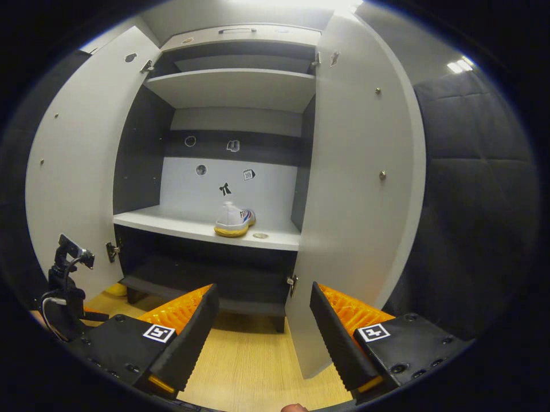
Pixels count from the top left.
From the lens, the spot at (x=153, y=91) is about 38.1 centimetres away.
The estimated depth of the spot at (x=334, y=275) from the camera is 20.0 centimetres.
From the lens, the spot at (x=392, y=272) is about 10.9 centimetres away.
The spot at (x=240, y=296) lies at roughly 42.2 centimetres from the camera.
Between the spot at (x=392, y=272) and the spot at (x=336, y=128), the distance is 22.8 centimetres.
